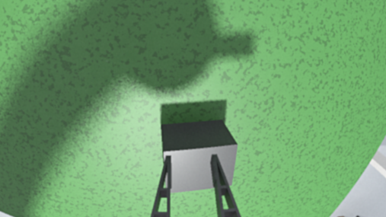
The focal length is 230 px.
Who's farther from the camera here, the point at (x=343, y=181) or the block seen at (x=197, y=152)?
point at (x=343, y=181)
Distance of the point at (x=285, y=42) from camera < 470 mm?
Yes
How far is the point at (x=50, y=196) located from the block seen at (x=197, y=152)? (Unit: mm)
197
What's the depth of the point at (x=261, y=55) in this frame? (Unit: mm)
202
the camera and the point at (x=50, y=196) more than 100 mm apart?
Yes
